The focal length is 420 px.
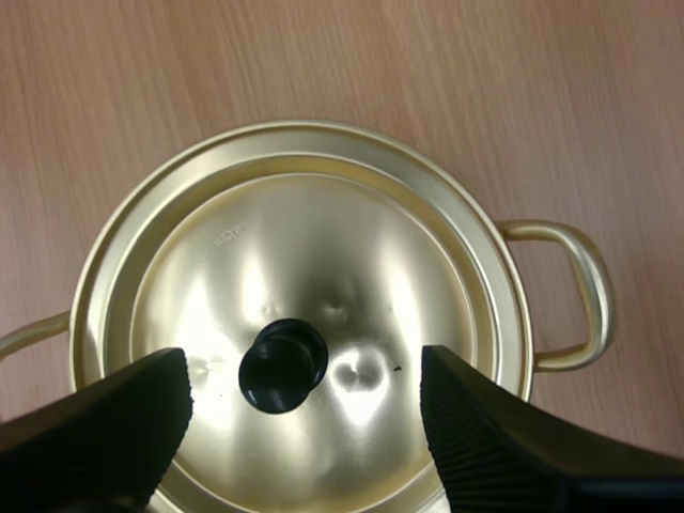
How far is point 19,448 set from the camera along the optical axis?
62 mm

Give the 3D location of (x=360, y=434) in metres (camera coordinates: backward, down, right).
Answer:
(-0.172, 0.074, 0.005)

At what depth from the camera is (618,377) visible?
0.222 metres

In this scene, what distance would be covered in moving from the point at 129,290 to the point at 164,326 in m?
0.020

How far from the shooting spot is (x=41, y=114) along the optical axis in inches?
9.27

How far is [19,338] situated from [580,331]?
260 mm

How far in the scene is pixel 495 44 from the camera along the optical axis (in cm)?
23.0

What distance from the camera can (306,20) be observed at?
9.10 inches

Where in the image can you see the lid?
(322,258)

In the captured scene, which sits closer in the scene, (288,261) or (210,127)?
(288,261)

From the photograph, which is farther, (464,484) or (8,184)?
(8,184)

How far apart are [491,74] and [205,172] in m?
0.166

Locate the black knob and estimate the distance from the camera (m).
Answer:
(280, 367), 0.134 m

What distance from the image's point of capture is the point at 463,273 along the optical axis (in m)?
0.162

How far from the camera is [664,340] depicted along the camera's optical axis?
222 mm

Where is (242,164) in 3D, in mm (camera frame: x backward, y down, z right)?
(-162, -36, -42)

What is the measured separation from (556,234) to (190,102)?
20.0 centimetres

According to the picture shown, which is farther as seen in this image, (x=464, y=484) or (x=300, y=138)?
(x=300, y=138)

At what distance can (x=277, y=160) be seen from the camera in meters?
0.162
